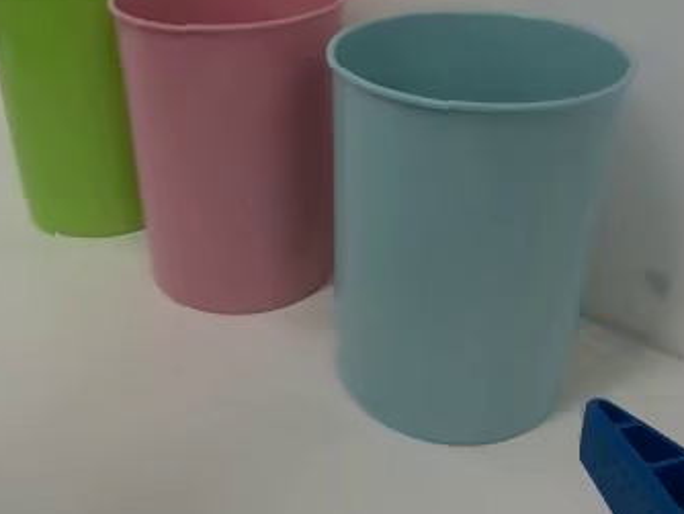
What's the real length of the light blue bin at (x=472, y=238), longest dimension?
Options: 16.0 centimeters | 44.6 centimeters | 26.7 centimeters
26.7 centimeters
How far is the lime green bin at (x=72, y=87) located from the light blue bin at (x=472, y=238)?
Options: 122.7 centimeters | 66.0 centimeters | 35.5 centimeters | 228.0 centimeters
35.5 centimeters
What does the light blue bin at (x=472, y=238) measure across?
Options: 14.4 centimeters | 6.7 centimeters
14.4 centimeters
Which is further off, the pink bin at (x=236, y=146) or the lime green bin at (x=72, y=87)?
Options: the lime green bin | the pink bin
the lime green bin
